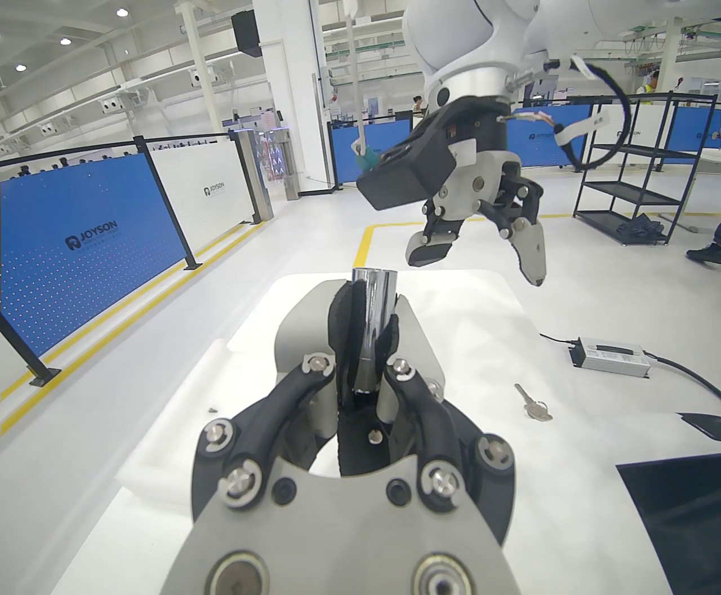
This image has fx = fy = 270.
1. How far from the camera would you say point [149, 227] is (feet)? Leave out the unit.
7.3
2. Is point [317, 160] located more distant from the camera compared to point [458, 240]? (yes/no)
Yes
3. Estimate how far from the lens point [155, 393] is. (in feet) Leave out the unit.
4.3
